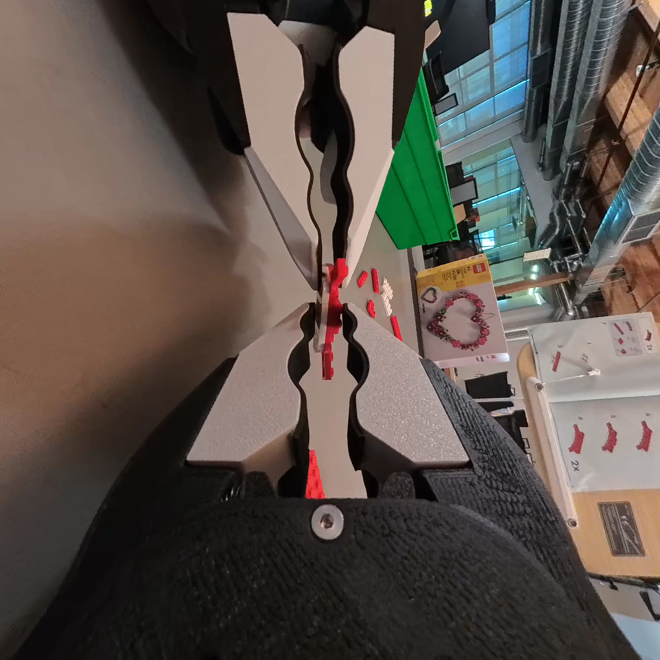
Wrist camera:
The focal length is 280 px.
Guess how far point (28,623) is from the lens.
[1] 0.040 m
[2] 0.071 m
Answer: 2
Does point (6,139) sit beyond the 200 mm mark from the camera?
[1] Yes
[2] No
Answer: 2
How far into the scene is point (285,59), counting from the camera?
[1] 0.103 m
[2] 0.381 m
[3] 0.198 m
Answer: 1
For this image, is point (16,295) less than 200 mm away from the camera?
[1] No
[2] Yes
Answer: 2
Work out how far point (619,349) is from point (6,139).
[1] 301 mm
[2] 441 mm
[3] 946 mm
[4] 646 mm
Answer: 4
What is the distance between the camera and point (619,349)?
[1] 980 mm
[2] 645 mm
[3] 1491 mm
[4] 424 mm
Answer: 4
